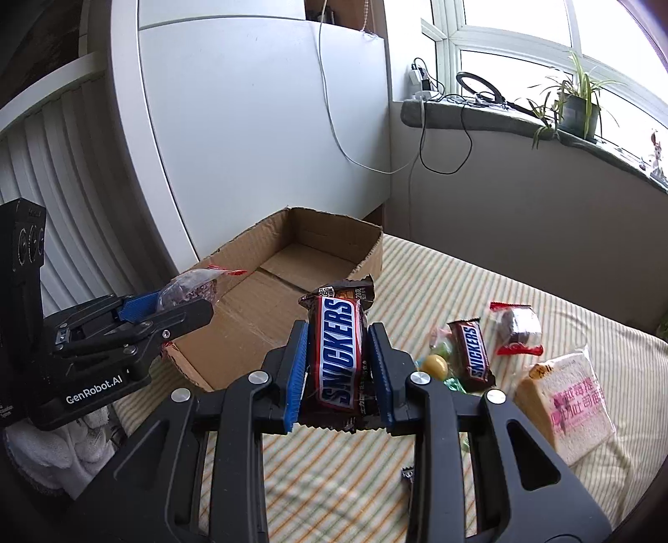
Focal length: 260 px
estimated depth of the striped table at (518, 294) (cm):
27.2
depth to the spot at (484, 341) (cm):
23.1
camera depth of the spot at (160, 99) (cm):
21.4
